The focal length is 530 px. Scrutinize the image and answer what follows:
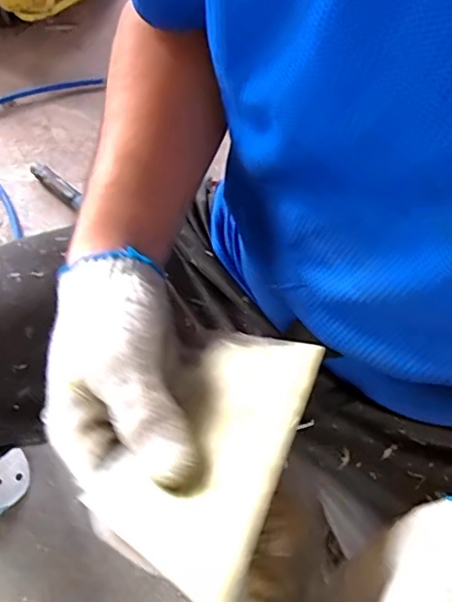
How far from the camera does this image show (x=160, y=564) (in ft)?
0.684

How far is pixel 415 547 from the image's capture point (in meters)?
0.242

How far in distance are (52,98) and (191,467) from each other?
3.065 ft

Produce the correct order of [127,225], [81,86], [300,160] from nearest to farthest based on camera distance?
[300,160] → [127,225] → [81,86]

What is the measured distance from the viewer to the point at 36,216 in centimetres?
90.0

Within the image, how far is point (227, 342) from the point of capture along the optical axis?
304 mm

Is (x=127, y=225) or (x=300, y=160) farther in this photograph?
(x=127, y=225)

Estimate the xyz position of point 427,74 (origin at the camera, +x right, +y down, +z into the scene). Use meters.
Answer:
(0.074, -0.083, 0.190)

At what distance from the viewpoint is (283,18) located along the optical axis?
21.8 centimetres

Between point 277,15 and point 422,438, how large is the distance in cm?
30.2

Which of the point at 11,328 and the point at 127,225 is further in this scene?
the point at 11,328

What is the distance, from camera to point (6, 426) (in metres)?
0.423

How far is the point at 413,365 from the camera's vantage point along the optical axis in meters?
0.297

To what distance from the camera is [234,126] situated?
0.315 m

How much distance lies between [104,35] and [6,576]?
3.053ft

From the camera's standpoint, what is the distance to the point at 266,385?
271 millimetres

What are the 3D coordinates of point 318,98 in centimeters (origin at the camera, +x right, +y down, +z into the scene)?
(4.1, -9.0, 23.1)

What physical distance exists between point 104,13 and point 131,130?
86.8cm

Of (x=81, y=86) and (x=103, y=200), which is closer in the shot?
(x=103, y=200)

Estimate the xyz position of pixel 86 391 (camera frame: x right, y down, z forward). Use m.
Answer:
(-0.066, 0.042, 0.251)

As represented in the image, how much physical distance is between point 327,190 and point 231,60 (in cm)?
8.2

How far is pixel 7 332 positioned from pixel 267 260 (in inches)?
7.92

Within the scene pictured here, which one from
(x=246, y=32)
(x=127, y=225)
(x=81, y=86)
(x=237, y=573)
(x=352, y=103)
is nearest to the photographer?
(x=237, y=573)
